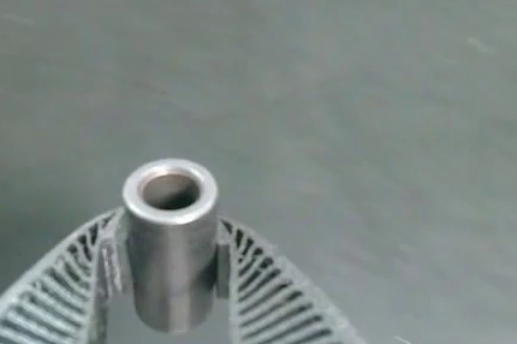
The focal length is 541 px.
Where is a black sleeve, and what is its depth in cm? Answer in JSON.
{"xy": [170, 262], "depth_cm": 11.4}
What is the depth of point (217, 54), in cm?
25.0
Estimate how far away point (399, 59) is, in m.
0.239
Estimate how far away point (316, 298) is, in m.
0.098
